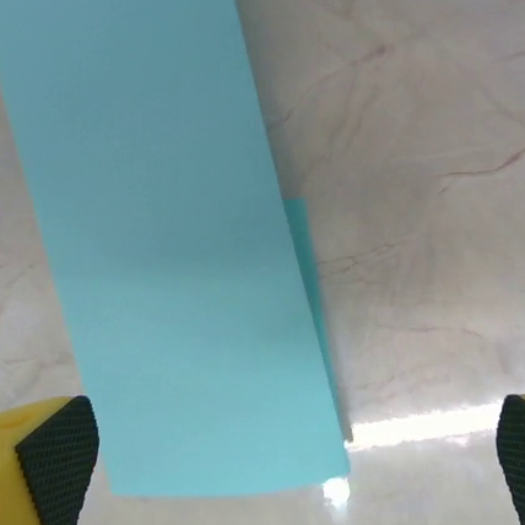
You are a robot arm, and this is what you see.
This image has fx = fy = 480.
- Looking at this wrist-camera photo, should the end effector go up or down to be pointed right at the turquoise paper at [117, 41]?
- It has to go up to point at the turquoise paper at [117, 41].
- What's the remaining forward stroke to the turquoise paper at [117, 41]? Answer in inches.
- 4.5 in in the pointing direction.
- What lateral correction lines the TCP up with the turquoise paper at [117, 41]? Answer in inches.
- I'd say 2.4 in left.
